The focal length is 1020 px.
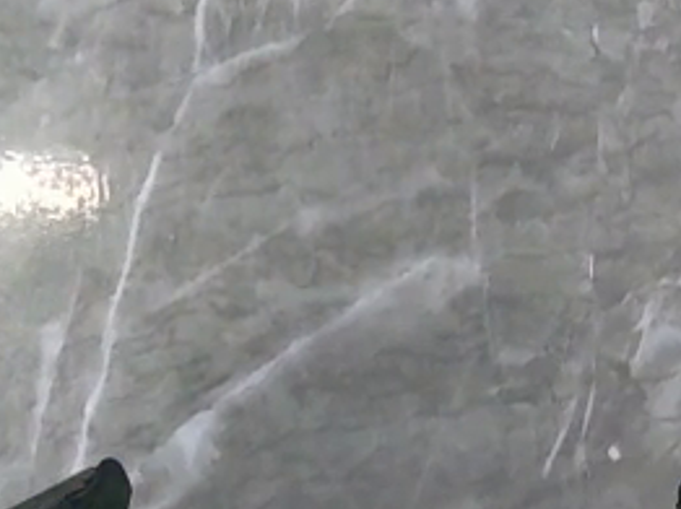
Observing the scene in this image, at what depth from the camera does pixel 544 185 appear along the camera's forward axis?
11.38 inches

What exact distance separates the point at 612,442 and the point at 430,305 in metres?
0.069

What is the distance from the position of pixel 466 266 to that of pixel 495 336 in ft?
0.070

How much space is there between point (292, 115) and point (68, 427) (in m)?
0.099

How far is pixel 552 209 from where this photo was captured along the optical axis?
289mm

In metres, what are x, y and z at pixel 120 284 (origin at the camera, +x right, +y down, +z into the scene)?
(-0.055, 0.008, 0.267)

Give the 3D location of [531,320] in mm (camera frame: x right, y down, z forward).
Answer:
(55, 19, 287)

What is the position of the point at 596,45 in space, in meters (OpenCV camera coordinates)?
(0.073, -0.059, 0.293)

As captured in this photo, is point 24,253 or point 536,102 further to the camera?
point 536,102

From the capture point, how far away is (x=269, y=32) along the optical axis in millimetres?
276

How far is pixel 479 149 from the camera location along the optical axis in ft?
0.937

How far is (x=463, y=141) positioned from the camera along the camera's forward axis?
28.5 cm

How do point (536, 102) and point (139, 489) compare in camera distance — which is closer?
point (139, 489)

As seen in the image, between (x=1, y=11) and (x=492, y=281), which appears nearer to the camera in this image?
(x=1, y=11)

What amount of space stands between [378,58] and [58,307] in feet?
0.348

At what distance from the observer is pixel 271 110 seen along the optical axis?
0.275 metres

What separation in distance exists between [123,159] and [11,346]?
0.055 metres

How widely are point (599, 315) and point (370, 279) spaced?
0.226 ft

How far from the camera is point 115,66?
0.880 ft

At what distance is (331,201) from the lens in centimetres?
27.7

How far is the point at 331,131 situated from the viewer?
0.912 ft
